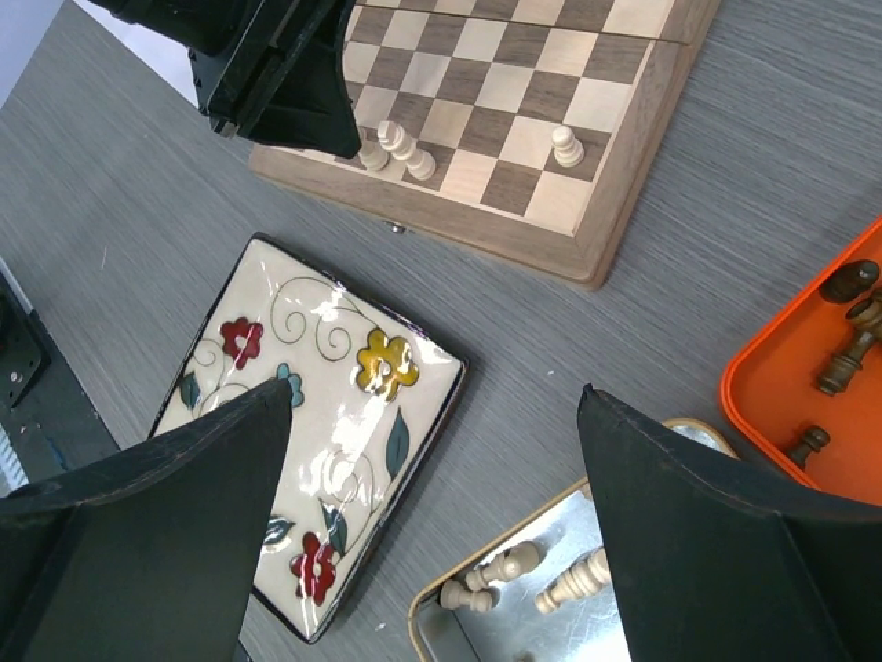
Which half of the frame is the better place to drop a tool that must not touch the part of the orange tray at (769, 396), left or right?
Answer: left
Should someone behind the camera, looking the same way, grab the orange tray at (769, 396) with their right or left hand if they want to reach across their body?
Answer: left
